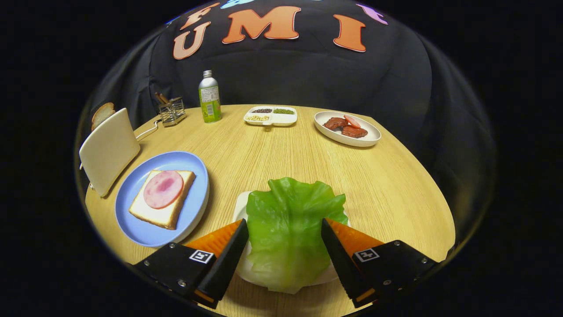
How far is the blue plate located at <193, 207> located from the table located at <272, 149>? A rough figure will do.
About 20 centimeters
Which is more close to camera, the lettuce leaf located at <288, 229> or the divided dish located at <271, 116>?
The lettuce leaf
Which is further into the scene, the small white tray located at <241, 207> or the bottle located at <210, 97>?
The bottle
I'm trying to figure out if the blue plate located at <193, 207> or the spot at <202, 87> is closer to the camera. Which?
The blue plate located at <193, 207>
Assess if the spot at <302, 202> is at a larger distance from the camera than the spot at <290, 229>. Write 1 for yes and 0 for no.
1
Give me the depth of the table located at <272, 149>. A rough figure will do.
About 30 centimeters
